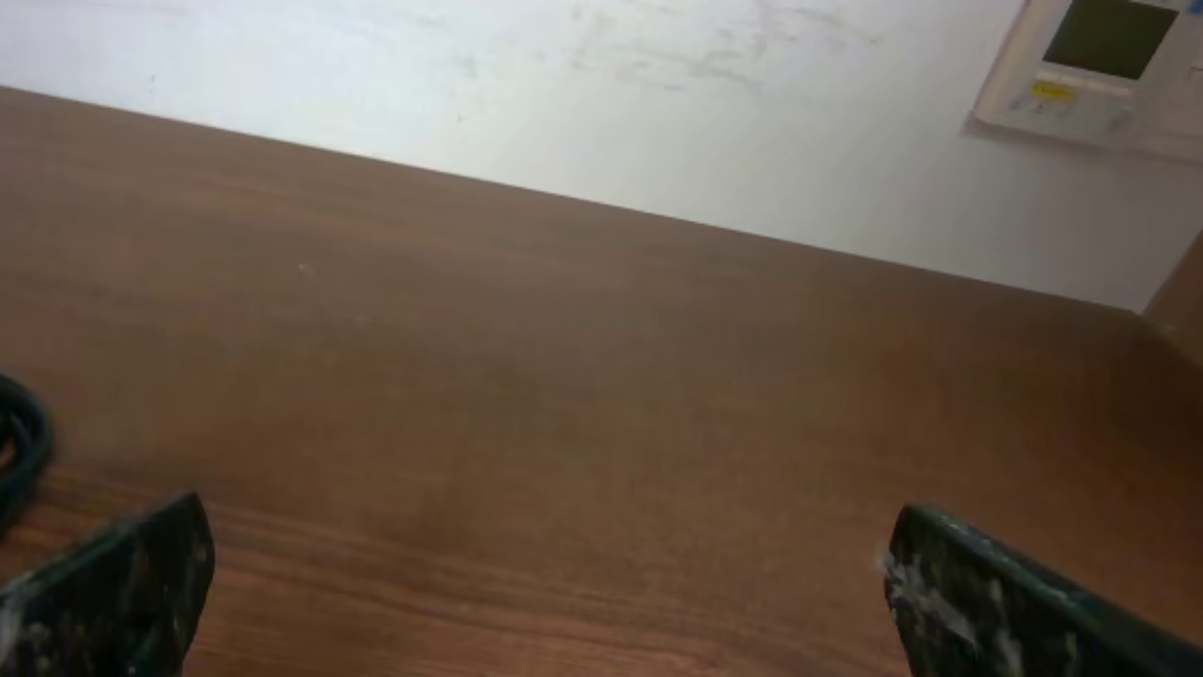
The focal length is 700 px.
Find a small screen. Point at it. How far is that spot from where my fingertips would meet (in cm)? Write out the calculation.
Where the fingertips would meet: at (553, 543), depth ≈ 9.5 cm
Small screen: at (1098, 50), depth ≈ 54.8 cm
Forward = object depth − fingertip depth = 54.8 − 9.5 = 45.3 cm
Right of the fingertips ≈ 43.3 cm
Down from the fingertips ≈ -22.3 cm
Total distance = √(forward² + right² + down²) = √(45.3² + 43.3² + (-22.3)²) = 66.5 cm
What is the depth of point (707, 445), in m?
0.38
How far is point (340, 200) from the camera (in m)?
0.55
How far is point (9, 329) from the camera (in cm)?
35.2
